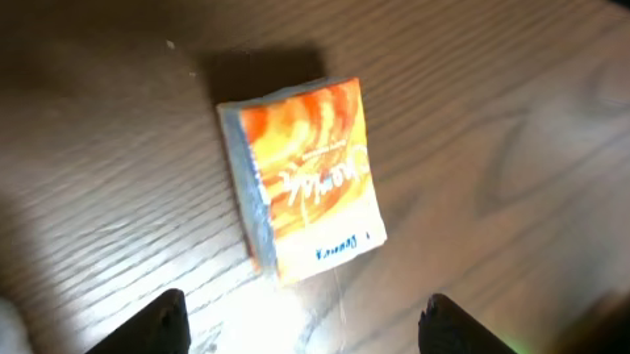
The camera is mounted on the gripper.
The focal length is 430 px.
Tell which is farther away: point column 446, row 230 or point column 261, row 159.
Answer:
Point column 446, row 230.
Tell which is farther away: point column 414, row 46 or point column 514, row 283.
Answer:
Point column 514, row 283.
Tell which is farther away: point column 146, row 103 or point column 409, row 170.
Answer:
Point column 409, row 170.
